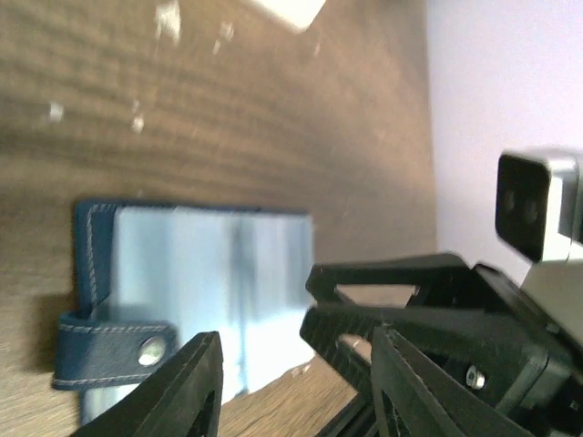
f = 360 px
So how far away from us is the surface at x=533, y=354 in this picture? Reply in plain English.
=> 0.113 m from the camera.
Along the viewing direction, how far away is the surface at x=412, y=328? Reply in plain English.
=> 0.128 m or so.
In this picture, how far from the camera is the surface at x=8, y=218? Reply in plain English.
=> Depth: 0.112 m.
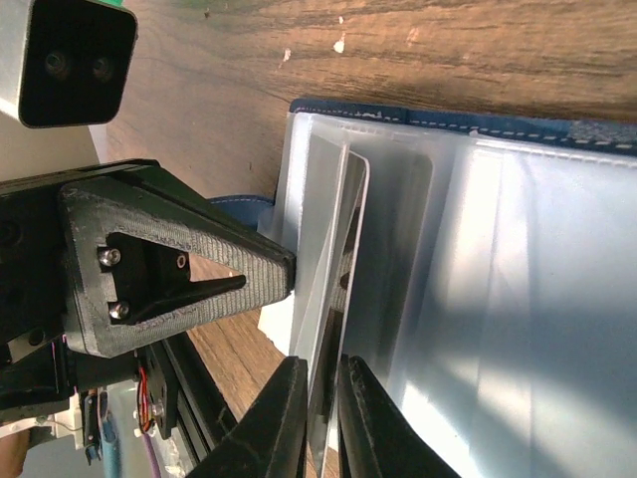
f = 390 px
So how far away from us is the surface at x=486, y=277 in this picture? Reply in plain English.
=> 0.081 m from the camera.
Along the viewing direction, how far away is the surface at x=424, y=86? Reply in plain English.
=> 0.101 m or so.
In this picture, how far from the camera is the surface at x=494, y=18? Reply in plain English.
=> Depth: 0.084 m.
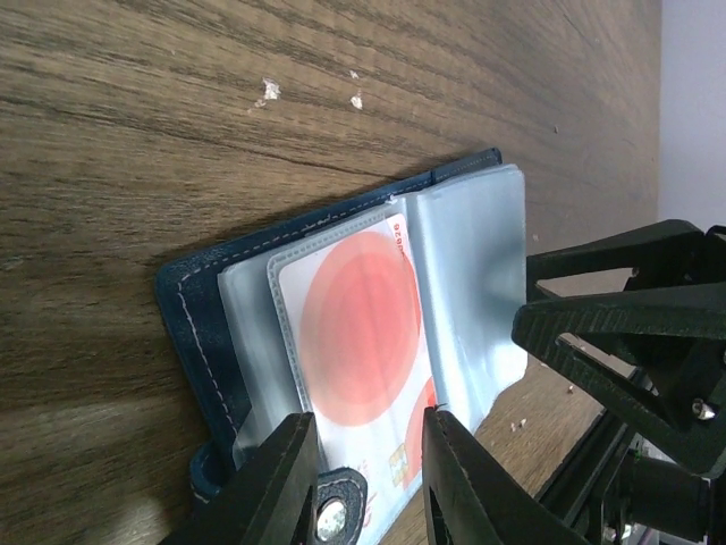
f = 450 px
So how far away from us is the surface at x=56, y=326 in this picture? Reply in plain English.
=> 0.077 m from the camera.
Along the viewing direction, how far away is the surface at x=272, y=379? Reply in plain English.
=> 0.102 m or so.
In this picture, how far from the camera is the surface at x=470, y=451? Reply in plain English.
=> Depth: 0.072 m.
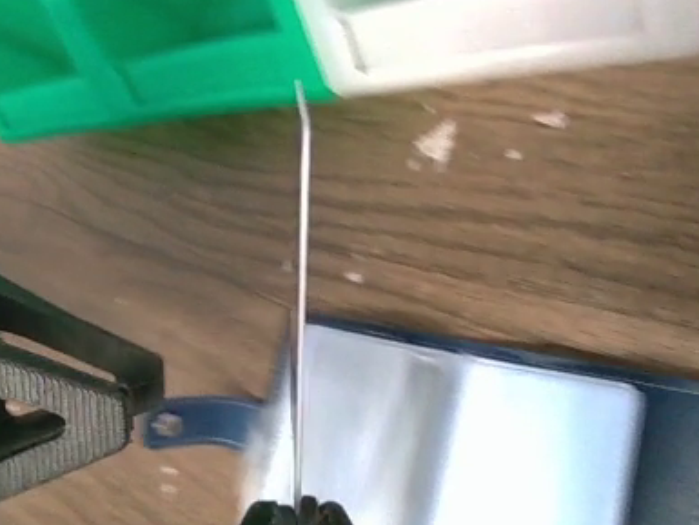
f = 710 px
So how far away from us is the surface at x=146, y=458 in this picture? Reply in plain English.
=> 0.322 m from the camera.
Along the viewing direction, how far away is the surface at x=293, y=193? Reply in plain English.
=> 0.304 m or so.
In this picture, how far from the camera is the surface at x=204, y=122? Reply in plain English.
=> Depth: 0.345 m.
